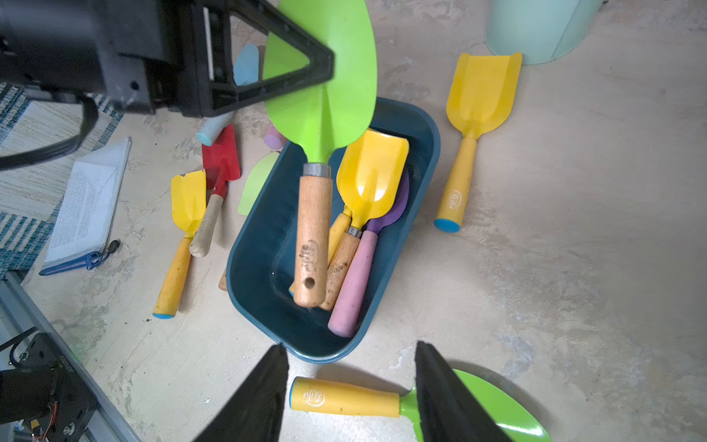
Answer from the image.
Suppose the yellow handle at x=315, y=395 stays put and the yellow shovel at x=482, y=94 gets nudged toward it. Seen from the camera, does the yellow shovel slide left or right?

left

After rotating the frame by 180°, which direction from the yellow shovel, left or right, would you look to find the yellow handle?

right

